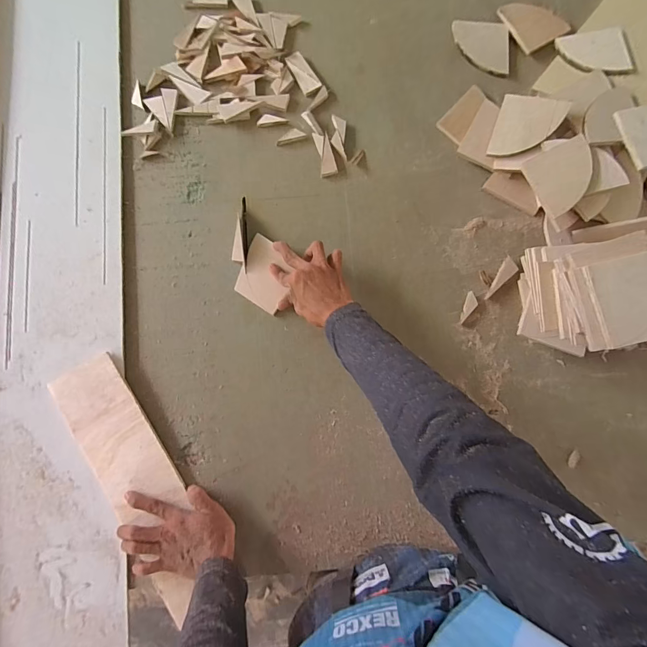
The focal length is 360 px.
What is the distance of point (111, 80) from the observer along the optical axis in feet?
2.048

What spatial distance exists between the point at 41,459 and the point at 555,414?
0.798 metres

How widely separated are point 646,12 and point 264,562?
3.511 ft

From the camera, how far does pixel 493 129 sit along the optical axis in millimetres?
599

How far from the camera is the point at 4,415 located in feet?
1.815

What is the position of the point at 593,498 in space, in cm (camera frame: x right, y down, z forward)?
(40.9, 26.5, 55.2)

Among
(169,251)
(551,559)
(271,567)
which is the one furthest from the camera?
(169,251)

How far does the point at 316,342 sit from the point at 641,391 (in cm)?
52.6

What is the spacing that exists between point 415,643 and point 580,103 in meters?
0.753

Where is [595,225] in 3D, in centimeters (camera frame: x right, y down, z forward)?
(42.6, -15.3, 57.1)

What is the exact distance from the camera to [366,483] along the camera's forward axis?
0.567 meters

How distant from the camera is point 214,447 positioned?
0.569 metres

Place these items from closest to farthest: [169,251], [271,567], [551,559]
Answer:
[551,559]
[271,567]
[169,251]

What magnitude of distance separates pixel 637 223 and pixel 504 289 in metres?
0.200

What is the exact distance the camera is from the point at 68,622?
524mm

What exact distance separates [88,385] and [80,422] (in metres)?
0.056

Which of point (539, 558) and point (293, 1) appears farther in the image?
point (293, 1)

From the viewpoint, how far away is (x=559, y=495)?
27.6 cm

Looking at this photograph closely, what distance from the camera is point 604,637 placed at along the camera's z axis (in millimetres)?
194

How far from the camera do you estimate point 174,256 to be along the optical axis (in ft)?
1.985

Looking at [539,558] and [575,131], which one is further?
[575,131]

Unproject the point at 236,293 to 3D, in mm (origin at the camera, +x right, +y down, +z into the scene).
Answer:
(-142, -49, 597)

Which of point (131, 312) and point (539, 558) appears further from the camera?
point (131, 312)
